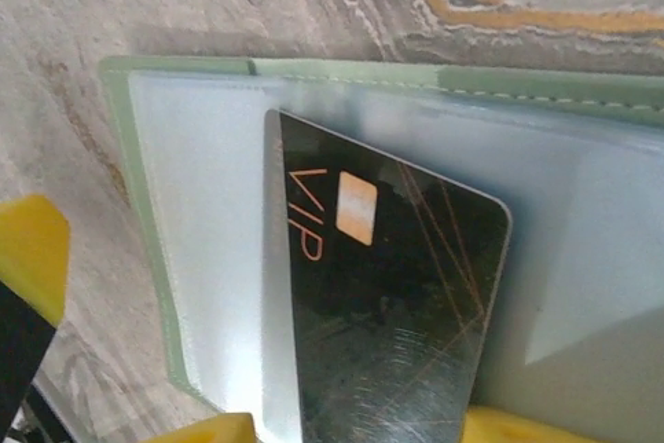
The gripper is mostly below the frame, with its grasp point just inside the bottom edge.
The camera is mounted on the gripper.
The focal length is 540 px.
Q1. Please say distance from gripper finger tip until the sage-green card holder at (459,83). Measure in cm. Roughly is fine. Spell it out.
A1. six centimetres

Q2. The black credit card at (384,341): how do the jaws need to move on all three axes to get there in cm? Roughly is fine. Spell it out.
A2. right: one centimetre; up: one centimetre; forward: one centimetre

